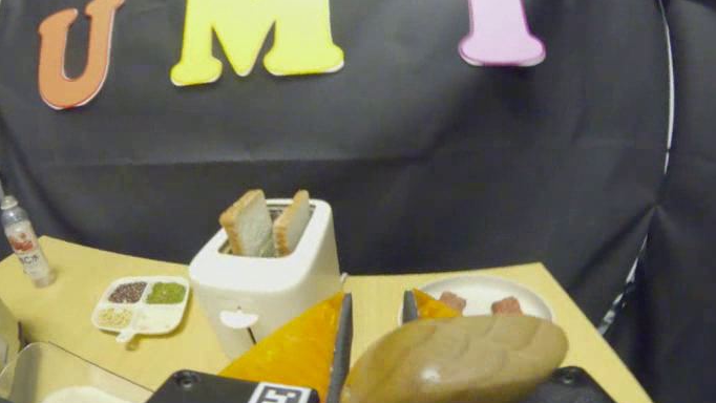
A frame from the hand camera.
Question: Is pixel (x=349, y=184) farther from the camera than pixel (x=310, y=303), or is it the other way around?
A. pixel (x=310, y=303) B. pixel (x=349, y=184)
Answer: B

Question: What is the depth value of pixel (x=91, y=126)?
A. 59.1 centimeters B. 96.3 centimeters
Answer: A

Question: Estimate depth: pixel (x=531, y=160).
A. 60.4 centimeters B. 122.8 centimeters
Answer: A

